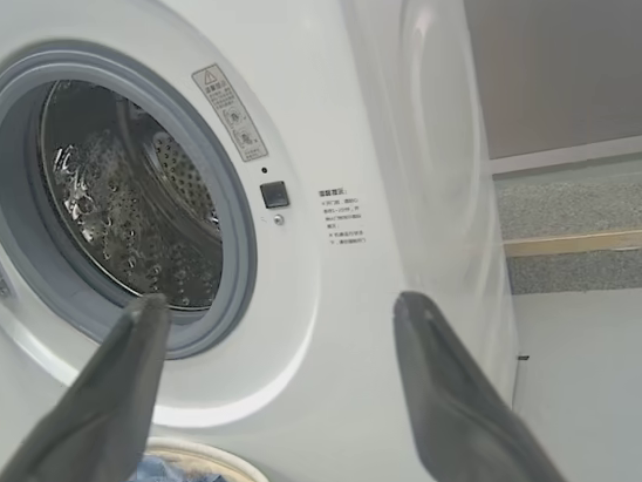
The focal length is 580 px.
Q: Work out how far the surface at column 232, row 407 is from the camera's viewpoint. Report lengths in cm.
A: around 60.9 cm
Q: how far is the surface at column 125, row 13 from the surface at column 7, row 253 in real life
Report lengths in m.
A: around 0.347 m
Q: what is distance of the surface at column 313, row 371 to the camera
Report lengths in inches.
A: around 20.8 in
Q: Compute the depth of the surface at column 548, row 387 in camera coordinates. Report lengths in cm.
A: around 88.2 cm
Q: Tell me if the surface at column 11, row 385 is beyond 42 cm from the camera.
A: yes
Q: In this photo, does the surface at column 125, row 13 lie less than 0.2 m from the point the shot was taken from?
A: no
